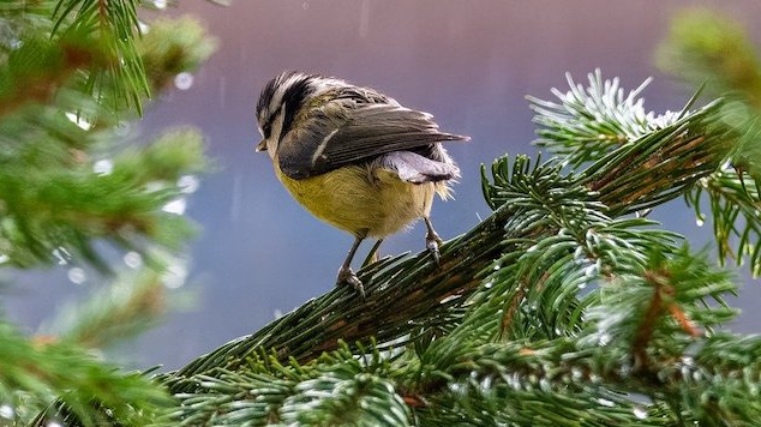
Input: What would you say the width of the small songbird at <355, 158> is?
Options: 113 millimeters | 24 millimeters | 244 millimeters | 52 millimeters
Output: 52 millimeters
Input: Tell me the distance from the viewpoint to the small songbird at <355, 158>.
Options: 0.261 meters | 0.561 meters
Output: 0.561 meters
